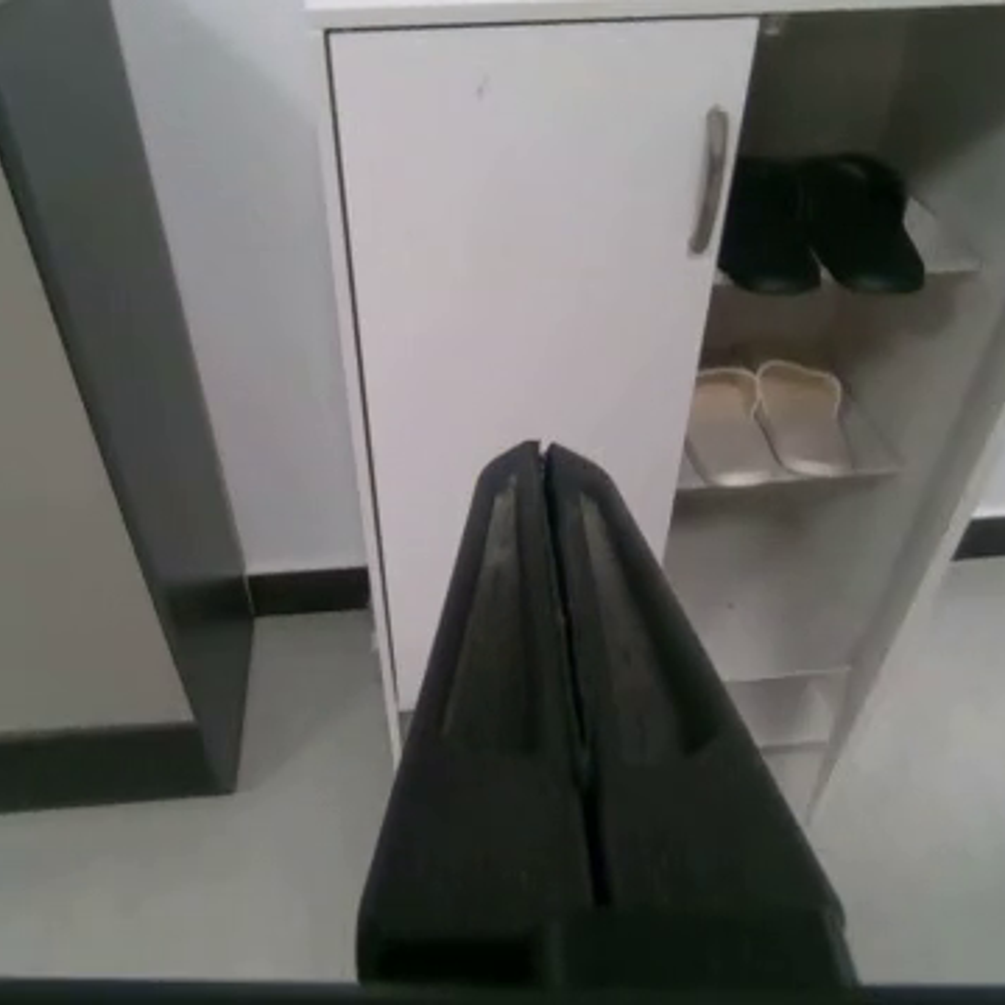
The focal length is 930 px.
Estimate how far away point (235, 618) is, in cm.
103.3
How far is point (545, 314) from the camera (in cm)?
61.4
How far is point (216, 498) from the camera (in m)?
0.964
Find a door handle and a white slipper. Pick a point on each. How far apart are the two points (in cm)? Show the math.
Door handle: pixel (716, 113), depth ≈ 53.3 cm
White slipper: pixel (797, 389), depth ≈ 87.0 cm
Offset across the image ≈ 20.1 cm
Depth offset = 87.0 - 53.3 = 33.7 cm
Distance = √(offset across the image² + depth offset²) = √(20.1² + 33.7²) = 39.2 cm
